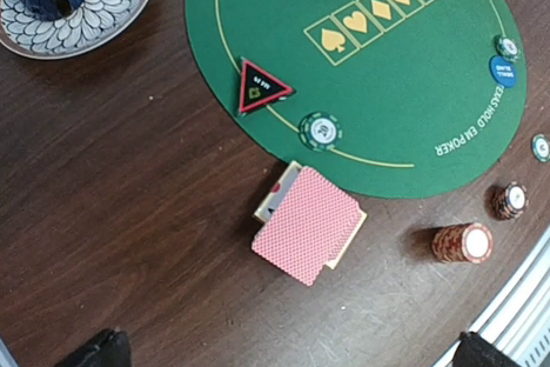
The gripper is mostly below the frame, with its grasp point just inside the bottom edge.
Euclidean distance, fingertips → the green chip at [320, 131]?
About 32.4 cm.
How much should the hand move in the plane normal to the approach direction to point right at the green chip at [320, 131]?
3.2 cm right; 5.9 cm down.
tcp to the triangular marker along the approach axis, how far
About 33.2 cm.
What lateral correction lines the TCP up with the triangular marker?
2.7 cm left.
